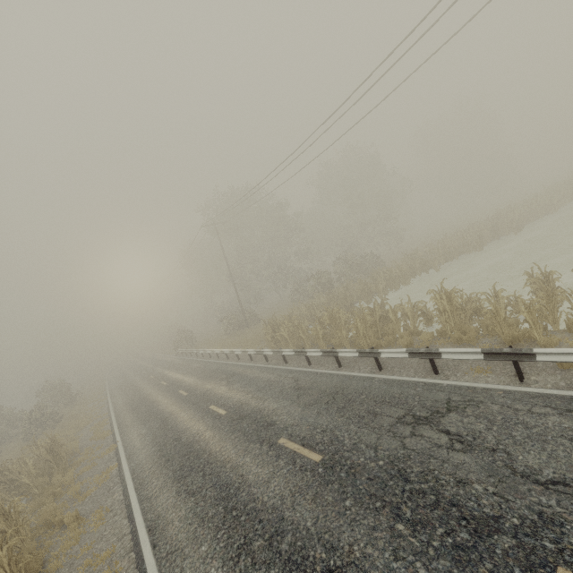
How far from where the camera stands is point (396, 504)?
4750mm

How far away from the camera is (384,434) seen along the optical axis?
6.46m

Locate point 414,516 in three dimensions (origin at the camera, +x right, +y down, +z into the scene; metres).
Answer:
(1.99, 3.56, 4.44)

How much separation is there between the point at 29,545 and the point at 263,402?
7332mm

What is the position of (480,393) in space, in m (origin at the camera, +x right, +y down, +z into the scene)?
(4.46, 2.46, 6.59)

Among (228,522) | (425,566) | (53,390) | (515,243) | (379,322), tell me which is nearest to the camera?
(425,566)

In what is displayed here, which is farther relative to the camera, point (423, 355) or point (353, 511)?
point (423, 355)

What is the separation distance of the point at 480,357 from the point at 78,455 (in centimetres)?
1872

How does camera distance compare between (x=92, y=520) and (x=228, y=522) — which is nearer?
(x=228, y=522)

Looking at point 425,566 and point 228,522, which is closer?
point 425,566

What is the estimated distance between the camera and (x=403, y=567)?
3.87m

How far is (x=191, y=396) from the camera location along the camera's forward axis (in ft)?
50.7

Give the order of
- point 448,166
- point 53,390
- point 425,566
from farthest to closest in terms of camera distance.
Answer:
point 448,166 → point 53,390 → point 425,566

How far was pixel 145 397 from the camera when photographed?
19.6m

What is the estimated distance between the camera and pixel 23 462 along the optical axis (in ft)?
43.0

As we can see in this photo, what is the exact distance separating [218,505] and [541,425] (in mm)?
6745

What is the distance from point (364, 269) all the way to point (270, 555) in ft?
90.9

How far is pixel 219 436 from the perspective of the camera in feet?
31.7

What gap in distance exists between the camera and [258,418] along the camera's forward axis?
973 centimetres
